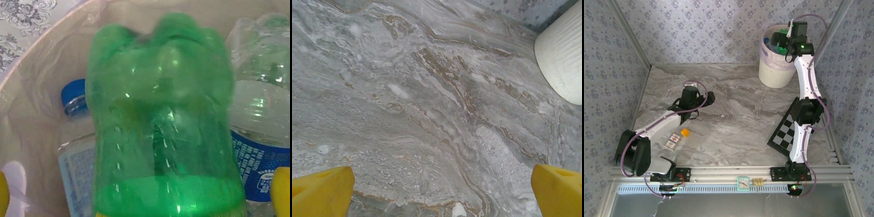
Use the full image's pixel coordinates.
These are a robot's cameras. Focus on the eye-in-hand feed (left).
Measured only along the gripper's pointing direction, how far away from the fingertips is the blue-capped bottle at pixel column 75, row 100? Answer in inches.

4.8 inches

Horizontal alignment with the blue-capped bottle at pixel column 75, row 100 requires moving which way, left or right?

Left

